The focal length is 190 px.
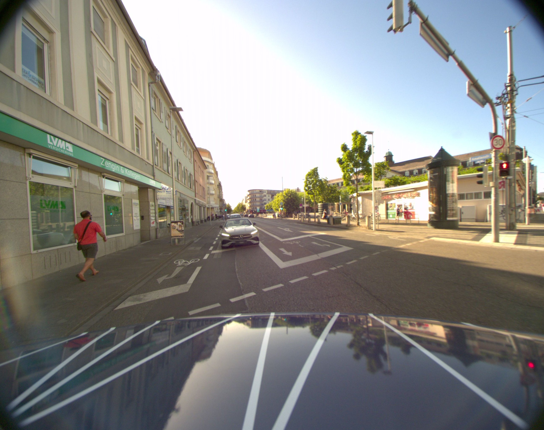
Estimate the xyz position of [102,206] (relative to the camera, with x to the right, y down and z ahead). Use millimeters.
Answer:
(-6696, -426, 7492)

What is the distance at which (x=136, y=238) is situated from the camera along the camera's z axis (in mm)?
10008

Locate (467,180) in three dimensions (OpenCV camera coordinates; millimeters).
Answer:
(16444, -3120, 16157)

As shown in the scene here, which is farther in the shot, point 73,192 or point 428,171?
point 428,171

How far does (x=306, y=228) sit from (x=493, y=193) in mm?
14808

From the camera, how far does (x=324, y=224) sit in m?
20.3

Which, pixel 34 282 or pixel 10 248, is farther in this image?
pixel 34 282

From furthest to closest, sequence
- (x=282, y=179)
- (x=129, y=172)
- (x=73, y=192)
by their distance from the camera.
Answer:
(x=282, y=179), (x=129, y=172), (x=73, y=192)

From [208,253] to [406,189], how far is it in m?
23.0

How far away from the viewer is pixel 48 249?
5.29 metres

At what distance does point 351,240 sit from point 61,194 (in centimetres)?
1139

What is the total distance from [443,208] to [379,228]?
3.93 metres

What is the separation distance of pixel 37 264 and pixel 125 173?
4.75 meters

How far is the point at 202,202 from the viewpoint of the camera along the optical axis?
33.2 metres

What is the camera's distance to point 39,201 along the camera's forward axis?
616 centimetres

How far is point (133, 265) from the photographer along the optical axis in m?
6.59

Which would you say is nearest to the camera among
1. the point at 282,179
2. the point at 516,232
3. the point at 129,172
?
the point at 129,172

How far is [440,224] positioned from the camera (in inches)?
491

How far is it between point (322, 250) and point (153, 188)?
405 inches

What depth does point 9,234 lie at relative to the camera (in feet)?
14.2

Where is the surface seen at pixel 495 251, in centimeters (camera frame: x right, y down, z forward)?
(768, 119, 659)

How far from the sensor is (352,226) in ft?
55.3

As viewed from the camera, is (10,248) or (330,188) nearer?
(10,248)
